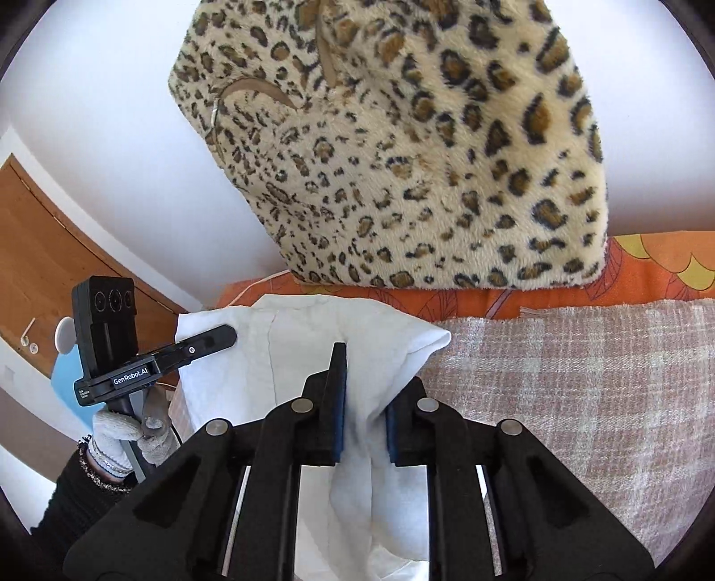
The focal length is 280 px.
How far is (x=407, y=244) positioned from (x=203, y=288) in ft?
4.017

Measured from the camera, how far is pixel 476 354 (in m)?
0.181

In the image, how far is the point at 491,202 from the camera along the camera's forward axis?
160mm

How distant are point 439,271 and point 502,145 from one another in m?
0.114

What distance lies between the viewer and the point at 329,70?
15.5 centimetres

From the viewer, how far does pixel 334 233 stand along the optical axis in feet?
0.900

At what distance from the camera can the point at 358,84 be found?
6.17 inches

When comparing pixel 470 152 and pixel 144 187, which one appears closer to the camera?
pixel 470 152

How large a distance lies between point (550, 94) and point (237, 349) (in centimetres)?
27.3

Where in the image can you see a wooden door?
(49, 242)

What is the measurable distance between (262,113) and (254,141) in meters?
0.038

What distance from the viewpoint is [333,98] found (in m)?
0.173

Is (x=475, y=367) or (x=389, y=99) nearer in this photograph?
(x=389, y=99)

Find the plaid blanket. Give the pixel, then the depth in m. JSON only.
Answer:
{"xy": [581, 380], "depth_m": 0.122}

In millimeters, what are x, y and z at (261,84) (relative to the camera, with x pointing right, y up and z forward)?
(-85, 175, 186)

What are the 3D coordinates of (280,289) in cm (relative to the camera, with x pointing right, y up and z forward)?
(-12.3, -1.1, 42.6)

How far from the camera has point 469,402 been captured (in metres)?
0.165

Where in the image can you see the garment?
(313, 353)

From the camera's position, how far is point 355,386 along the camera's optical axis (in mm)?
96

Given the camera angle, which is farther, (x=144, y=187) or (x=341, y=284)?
(x=144, y=187)
